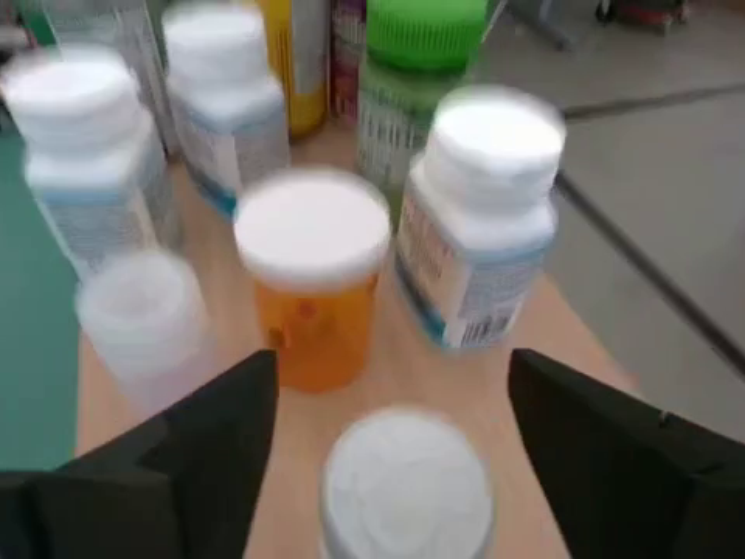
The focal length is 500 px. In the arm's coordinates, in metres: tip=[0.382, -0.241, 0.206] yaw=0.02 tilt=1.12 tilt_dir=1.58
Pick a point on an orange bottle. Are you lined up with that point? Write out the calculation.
Orange bottle: at (308, 303)
Going straight down, the gripper lands: below the picture
Offset right in the picture ~ -0.020 m
Offset up in the picture ~ 0.029 m
Picture right, in the arm's axes = (cos(yaw), sin(yaw)) = (cos(0.02), sin(0.02)) = (1.000, 0.020)
Picture up, in the arm's axes = (-sin(yaw), cos(yaw)) = (-0.020, 1.000)
Move = offset right * picture right + offset up * picture up = -0.020 * (1.000, 0.020) + 0.029 * (-0.020, 1.000) = (-0.021, 0.029) m
Goal = tip + move = (0.382, -0.241) + (-0.021, 0.029) = (0.361, -0.212) m
Distance to move = sqrt((-0.021)**2 + 0.029**2) = 0.036 m
Lined up (within 0.02 m)? 0.036 >= 0.02, so no
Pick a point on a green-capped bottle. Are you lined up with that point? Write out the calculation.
Green-capped bottle: at (419, 70)
Going straight down, the gripper lands: below the picture
Offset right in the picture ~ 0.016 m
Offset up in the picture ~ 0.116 m
Picture right, in the arm's axes = (cos(yaw), sin(yaw)) = (cos(0.02), sin(0.02)) = (1.000, 0.020)
Picture up, in the arm's axes = (-sin(yaw), cos(yaw)) = (-0.020, 1.000)
Move = offset right * picture right + offset up * picture up = 0.016 * (1.000, 0.020) + 0.116 * (-0.020, 1.000) = (0.014, 0.116) m
Goal = tip + move = (0.382, -0.241) + (0.014, 0.116) = (0.396, -0.125) m
Distance to move = sqrt(0.014**2 + 0.116**2) = 0.117 m
Lined up (within 0.02 m)? 0.117 >= 0.02, so no
